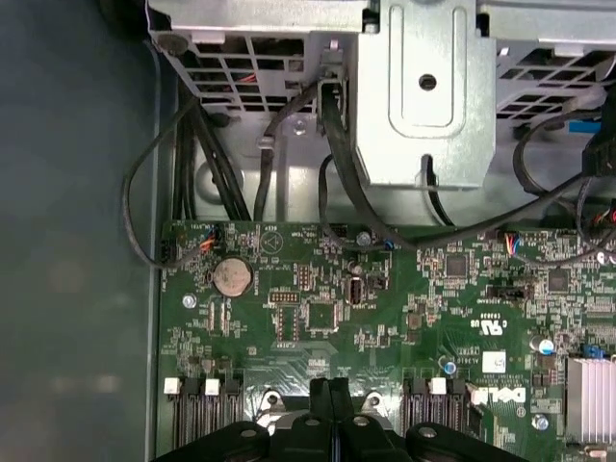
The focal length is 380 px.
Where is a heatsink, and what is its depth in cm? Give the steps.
Pixel: (591, 377)
Edge pixels: (590, 359), (590, 442)
Size in the image = 442 - 359 = 83 px
Physical size ~ 4.4 cm
Depth = focal length * physical size / size in the image = 380 * 4.4 / 83 = 20.1 cm
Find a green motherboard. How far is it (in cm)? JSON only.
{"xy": [463, 336], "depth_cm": 21.2}
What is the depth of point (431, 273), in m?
0.213
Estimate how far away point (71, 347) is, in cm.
13.5
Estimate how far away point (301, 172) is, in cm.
22.7
